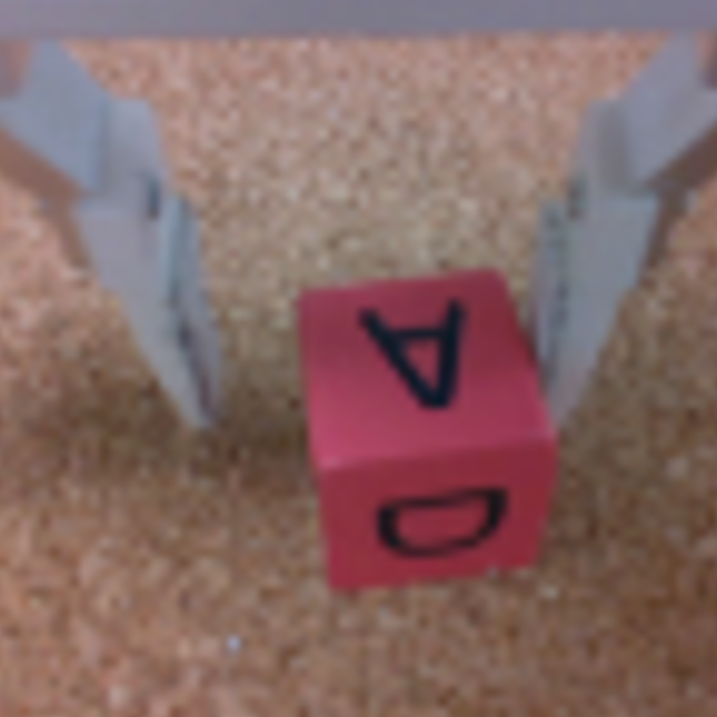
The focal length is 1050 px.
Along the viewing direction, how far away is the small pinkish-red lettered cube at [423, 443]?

Roughly 0.163 metres.

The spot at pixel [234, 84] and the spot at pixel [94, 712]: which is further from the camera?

The spot at pixel [234, 84] sits farther back.

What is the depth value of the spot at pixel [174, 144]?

Depth: 0.245 metres.

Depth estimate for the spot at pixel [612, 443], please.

I'd estimate 0.194 metres.

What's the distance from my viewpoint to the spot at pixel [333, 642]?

Depth: 0.172 metres.

